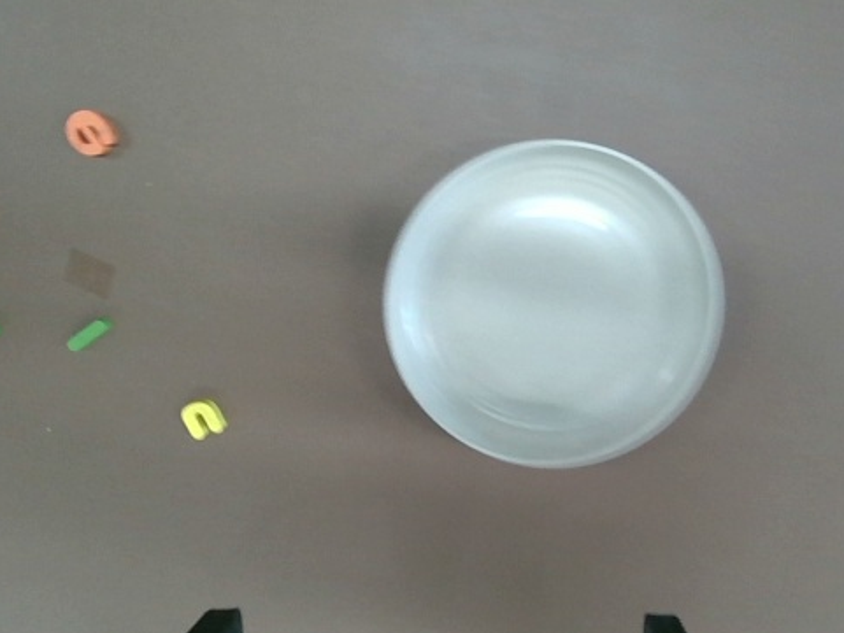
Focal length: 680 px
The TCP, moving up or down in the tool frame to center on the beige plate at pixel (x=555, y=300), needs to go 3.1 inches up.
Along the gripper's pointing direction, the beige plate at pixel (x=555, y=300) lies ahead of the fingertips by 10.6 inches.
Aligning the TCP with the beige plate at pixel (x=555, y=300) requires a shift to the right.
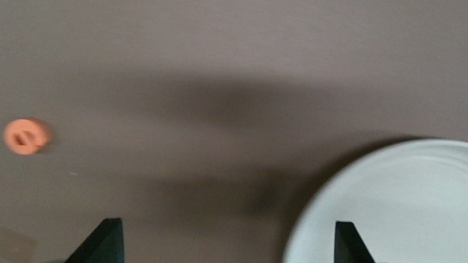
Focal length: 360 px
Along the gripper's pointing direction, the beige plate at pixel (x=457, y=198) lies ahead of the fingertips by 3.6 inches.
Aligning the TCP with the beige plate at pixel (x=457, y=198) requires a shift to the right.
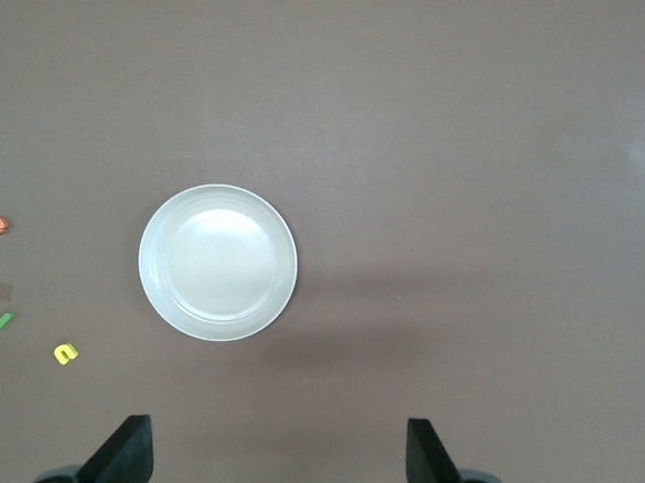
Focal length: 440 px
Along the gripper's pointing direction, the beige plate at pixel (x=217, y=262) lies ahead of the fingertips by 15.9 inches.
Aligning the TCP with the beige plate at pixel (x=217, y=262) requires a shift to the left.
